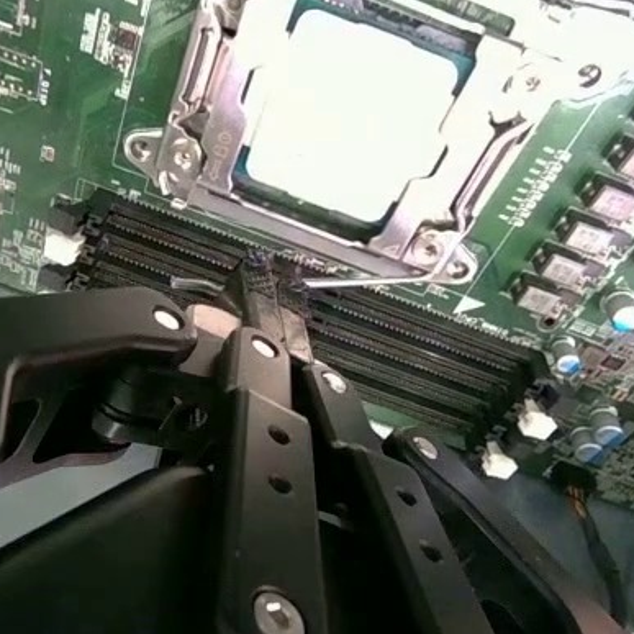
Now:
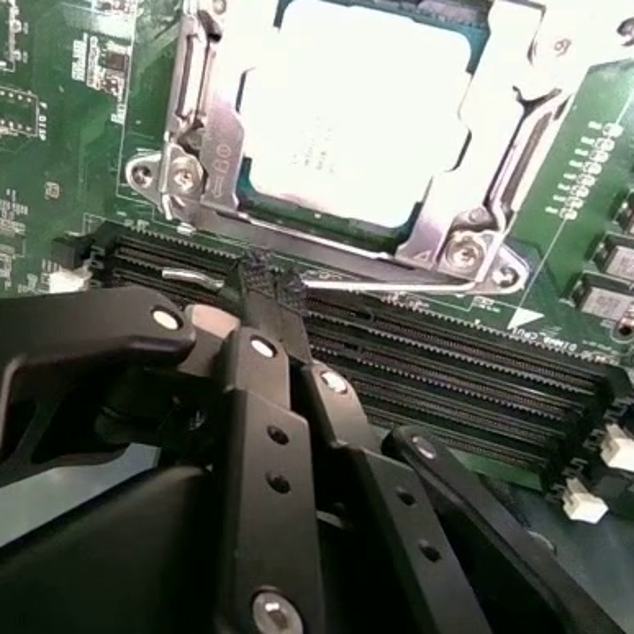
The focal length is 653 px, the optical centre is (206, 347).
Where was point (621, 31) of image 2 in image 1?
[581, 73]
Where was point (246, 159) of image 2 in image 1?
[244, 147]
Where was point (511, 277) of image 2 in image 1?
[462, 270]
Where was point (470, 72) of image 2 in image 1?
[455, 95]
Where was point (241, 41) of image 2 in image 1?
[254, 41]
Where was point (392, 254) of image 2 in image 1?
[365, 244]
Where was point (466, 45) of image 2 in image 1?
[453, 70]
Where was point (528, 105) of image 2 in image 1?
[498, 128]
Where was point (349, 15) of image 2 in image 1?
[355, 31]
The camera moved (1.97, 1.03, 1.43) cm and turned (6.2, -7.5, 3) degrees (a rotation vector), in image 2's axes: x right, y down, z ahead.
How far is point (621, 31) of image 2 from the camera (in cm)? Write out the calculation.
In image 1: (581, 73)
Lens distortion: too large to triangulate
Depth by eye ≈ 12.5 cm
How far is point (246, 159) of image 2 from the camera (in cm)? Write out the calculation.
In image 1: (244, 147)
Lens distortion: small
Without the rotation = (244, 147) rotated by (-6.2, 7.5, -3) degrees = (320, 216)
Shift in x = 320 − 246 = 74 px
Pixels from centre = 320 − 206 = 114 px
Depth = (focal length × move right − pixels from centre × move ahead) ÷ shift = (653 × 1.97 − 114 × 1.43) ÷ 74 = (1286.41 − 163.02) ÷ 74 = 1123.39 ÷ 74 = 15.2 cm
